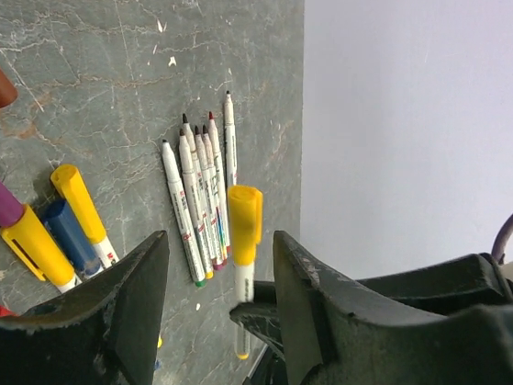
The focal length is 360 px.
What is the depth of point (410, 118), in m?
0.673
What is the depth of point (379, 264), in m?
0.732
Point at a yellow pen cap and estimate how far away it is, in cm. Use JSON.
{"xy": [27, 237], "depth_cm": 14.3}
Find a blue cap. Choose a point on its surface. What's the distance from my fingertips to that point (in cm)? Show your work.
Where the fingertips would meet: pixel (219, 237), depth ≈ 14.9 cm
Blue cap: pixel (59, 219), depth ≈ 15.6 cm
Forward = object depth − fingertip depth = 15.6 − 14.9 = 0.7 cm
Right of the fingertips ≈ -7.0 cm
Down from the fingertips ≈ -0.7 cm
Straight-line distance = √(forward² + right² + down²) = √(0.7² + (-7.0)² + (-0.7)²) = 7.1 cm
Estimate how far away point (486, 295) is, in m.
0.157
